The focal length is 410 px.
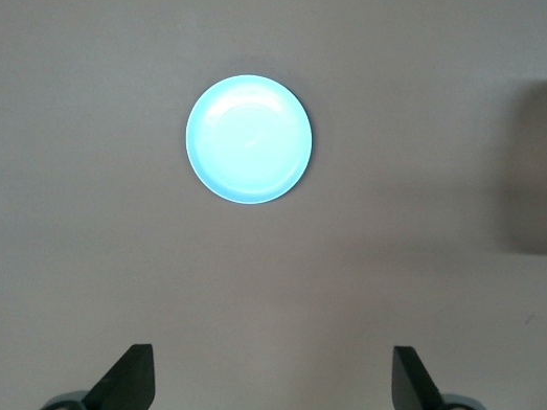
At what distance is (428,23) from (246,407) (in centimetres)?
67.5

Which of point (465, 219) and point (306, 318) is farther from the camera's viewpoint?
point (306, 318)

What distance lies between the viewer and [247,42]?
0.588m

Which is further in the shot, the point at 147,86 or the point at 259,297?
the point at 259,297

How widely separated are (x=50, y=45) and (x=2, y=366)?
1.833 feet

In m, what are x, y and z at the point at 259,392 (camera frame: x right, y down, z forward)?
(-0.023, 0.324, 0.691)

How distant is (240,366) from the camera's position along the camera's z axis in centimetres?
68.6

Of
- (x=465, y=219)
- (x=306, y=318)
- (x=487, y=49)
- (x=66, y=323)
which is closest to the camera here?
(x=487, y=49)

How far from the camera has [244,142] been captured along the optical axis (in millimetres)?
609

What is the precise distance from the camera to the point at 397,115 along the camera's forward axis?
58.1cm

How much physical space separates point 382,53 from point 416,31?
0.055 metres

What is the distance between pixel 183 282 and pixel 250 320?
0.413 ft

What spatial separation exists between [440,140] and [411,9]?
18.5 cm

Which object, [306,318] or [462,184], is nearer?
[462,184]

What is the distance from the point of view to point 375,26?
56.3 cm

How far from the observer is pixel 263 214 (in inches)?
24.88

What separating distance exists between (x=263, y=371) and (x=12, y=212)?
0.489 meters

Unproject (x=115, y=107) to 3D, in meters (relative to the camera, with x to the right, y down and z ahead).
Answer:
(-0.238, -0.147, 0.629)

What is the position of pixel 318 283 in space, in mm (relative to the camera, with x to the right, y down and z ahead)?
(72, 126, 642)

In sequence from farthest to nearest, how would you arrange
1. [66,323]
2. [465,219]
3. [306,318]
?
[66,323] → [306,318] → [465,219]

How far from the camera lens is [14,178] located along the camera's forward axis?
2.197 ft

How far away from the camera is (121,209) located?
2.158ft

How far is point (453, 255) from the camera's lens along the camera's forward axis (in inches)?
23.93
